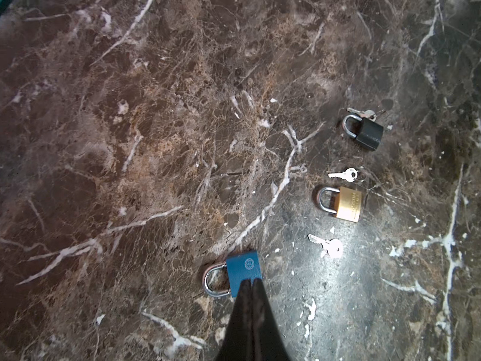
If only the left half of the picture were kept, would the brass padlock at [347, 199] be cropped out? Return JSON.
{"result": "yes"}
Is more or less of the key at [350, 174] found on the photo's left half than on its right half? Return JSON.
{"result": "less"}
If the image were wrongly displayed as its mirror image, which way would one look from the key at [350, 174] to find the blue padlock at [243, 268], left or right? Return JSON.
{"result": "right"}
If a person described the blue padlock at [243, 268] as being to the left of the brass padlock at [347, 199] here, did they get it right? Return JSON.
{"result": "yes"}
